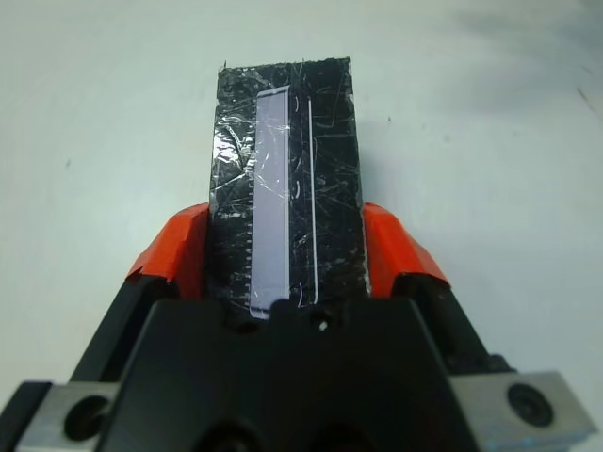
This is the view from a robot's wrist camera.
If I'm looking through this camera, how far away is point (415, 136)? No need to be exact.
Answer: 16 centimetres
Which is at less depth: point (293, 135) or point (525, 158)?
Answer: point (293, 135)
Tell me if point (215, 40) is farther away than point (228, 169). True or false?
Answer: true
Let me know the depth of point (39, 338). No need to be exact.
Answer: 13 centimetres
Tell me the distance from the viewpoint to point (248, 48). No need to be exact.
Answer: 21 centimetres
